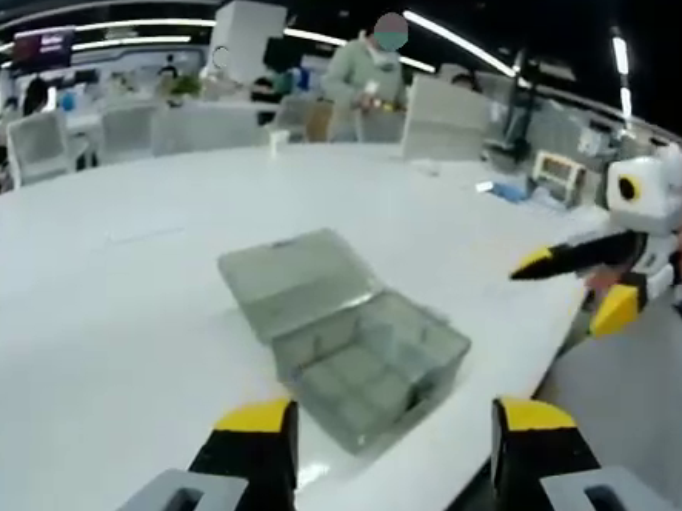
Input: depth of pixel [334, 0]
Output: Roughly 4109mm.
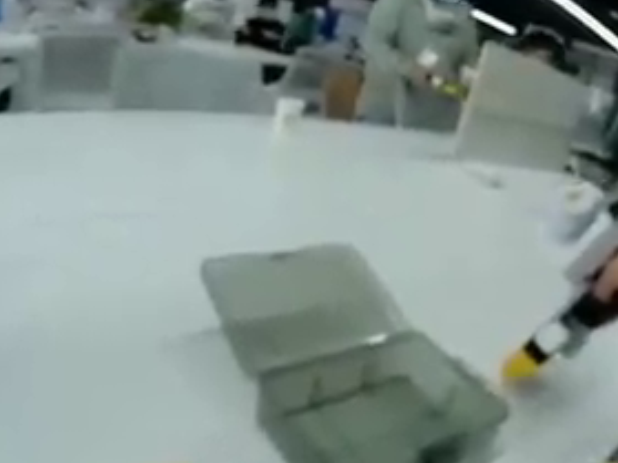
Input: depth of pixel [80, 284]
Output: Roughly 452mm.
